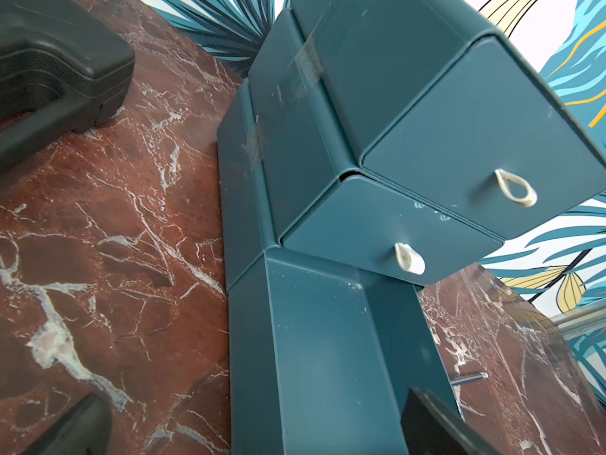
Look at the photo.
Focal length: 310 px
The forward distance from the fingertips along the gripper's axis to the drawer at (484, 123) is 9.8 centimeters.
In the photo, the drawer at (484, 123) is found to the right of the gripper.
